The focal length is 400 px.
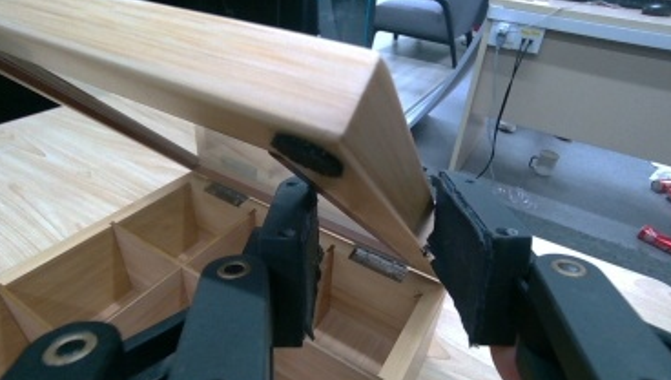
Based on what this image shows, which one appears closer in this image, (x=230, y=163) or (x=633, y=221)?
(x=230, y=163)

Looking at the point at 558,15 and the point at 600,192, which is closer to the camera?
the point at 558,15

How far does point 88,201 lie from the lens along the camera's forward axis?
42.3 cm

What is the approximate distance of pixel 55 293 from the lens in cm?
26.0

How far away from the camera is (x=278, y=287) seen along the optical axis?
0.252 ft

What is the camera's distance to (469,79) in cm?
261.2

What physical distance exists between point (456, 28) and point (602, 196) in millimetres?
1595

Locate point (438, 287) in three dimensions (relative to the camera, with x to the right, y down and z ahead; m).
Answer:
(0.065, 0.061, 0.248)

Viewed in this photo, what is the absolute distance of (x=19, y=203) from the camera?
1.368ft

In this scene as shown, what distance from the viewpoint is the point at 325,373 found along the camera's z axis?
220mm

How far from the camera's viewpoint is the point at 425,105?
2.232 m

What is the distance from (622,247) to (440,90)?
1.258 meters

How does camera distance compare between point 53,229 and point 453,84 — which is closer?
point 53,229

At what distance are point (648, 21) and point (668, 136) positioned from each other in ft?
1.245

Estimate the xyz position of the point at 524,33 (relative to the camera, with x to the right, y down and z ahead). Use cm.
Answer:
(65.4, -54.1, 133.8)

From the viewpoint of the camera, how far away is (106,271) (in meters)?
0.289

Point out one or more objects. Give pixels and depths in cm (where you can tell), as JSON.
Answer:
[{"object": "office chair", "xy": [443, 4], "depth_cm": 258.6}, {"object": "lid", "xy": [234, 72]}]

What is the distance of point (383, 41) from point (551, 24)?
2.707m
